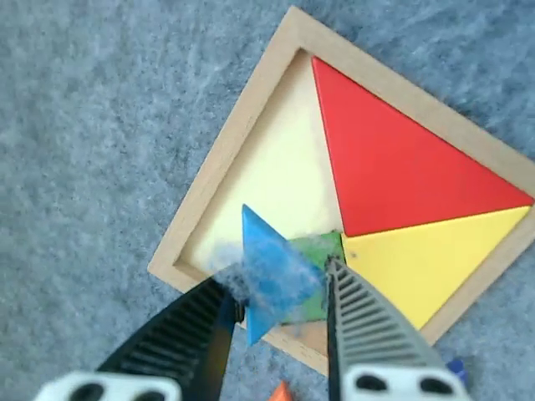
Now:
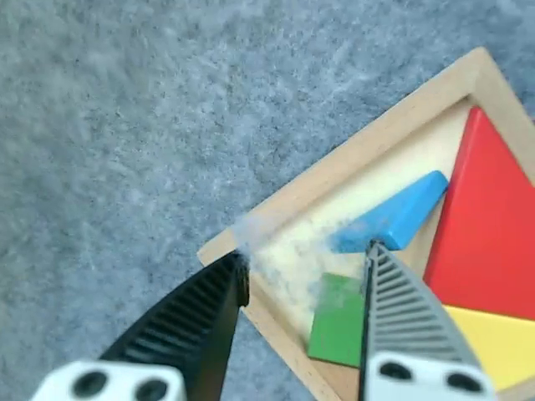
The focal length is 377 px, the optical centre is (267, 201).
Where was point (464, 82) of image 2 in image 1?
[291, 39]
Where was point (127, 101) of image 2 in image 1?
[47, 161]
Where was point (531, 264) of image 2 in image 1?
[421, 171]
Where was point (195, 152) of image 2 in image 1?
[115, 183]
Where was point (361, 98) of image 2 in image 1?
[225, 86]
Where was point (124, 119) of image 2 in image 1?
[50, 177]
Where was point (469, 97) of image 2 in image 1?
[303, 49]
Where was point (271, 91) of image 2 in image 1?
[151, 109]
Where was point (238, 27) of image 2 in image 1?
[105, 67]
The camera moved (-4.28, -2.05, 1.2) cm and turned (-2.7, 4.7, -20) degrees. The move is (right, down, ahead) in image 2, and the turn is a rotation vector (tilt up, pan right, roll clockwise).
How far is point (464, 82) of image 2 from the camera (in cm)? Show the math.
Same point in image 1: (291, 39)
Lens distortion: small
Without the rotation = (291, 39) rotated by (2.7, -4.7, 20) degrees = (319, 32)
Shift in x = 319 - 464 = -145 px
Pixels from centre = 319 - 267 = 52 px
Depth = (focal length · move right - pixels from centre · move ahead) / shift = (377 · (-4.28) - 52 · 1.2) / (-145) = (-1613.56 - 62.4) / (-145) = -1675.96 / (-145) = 11.6 cm
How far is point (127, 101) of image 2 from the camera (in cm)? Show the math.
Same point in image 1: (47, 161)
Lens distortion: small
Without the rotation = (47, 161) rotated by (2.7, -4.7, 20) degrees = (34, 58)
Shift in x = 34 - 127 = -93 px
Pixels from centre = 34 - 267 = -233 px
Depth = (focal length · move right - pixels from centre · move ahead) / shift = (377 · (-4.28) - (-233) · 1.2) / (-93) = (-1613.56 - (-279.6)) / (-93) = -1333.96 / (-93) = 14.3 cm
